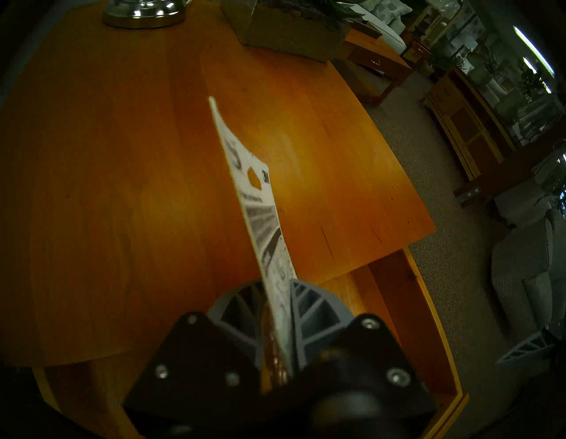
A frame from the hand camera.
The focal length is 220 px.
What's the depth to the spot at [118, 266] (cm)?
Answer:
13.7
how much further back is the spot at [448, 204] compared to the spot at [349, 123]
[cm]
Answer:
134.1
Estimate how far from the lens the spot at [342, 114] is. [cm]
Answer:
34.3
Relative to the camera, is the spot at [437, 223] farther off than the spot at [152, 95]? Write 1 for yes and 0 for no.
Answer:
1
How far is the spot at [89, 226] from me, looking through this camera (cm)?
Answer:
13.8
